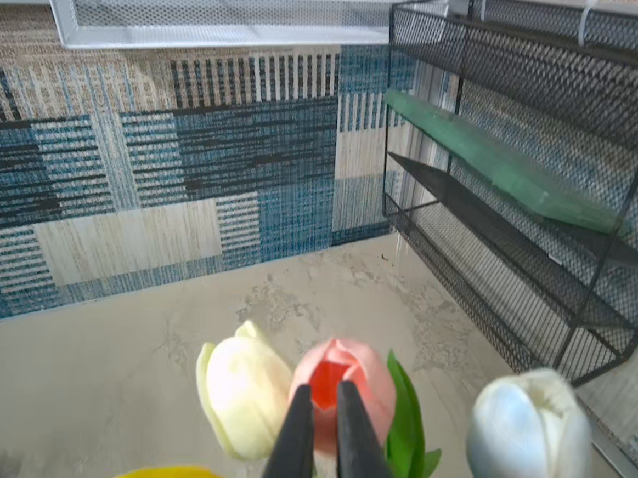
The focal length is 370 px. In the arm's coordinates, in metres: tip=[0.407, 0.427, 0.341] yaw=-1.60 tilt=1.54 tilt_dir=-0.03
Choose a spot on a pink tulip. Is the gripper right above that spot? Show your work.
Pink tulip: at (341, 360)
Where the gripper would land: (328, 418)
Offset right in the picture ≈ 0.004 m
Offset up in the picture ≈ 0.013 m
Picture right, in the arm's axes = (cos(yaw), sin(yaw)) = (cos(-1.60), sin(-1.60)) = (-0.029, -1.000)
Picture up, in the arm's axes = (-sin(yaw), cos(yaw)) = (1.000, -0.029)
Move = offset right * picture right + offset up * picture up = 0.004 * (-0.029, -1.000) + 0.013 * (1.000, -0.029) = (0.013, -0.004) m
Goal = tip + move = (0.407, 0.427) + (0.013, -0.004) = (0.420, 0.423) m
Distance to move = sqrt(0.013^2 + (-0.004)^2) = 0.014 m
Lined up (within 0.02 m)? 0.014 < 0.02, so yes
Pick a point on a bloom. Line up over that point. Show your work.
Bloom: at (528, 428)
Where the gripper would land: (328, 418)
Offset right in the picture ≈ 0.061 m
Offset up in the picture ≈ 0.008 m (as if seen from straight overhead; perspective puts the point's pixel below the landing spot)
Picture right, in the arm's axes = (cos(yaw), sin(yaw)) = (cos(-1.60), sin(-1.60)) = (-0.029, -1.000)
Picture up, in the arm's axes = (-sin(yaw), cos(yaw)) = (1.000, -0.029)
Move = offset right * picture right + offset up * picture up = 0.061 * (-0.029, -1.000) + 0.008 * (1.000, -0.029) = (0.006, -0.061) m
Goal = tip + move = (0.407, 0.427) + (0.006, -0.061) = (0.413, 0.366) m
Distance to move = sqrt(0.006^2 + (-0.061)^2) = 0.061 m
Lined up before moving (within 0.02 m)? 0.061 >= 0.02, so no
